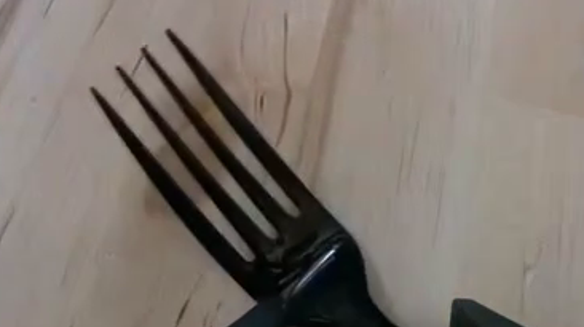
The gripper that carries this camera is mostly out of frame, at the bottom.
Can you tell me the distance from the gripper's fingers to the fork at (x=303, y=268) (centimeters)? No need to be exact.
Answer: 2 cm.
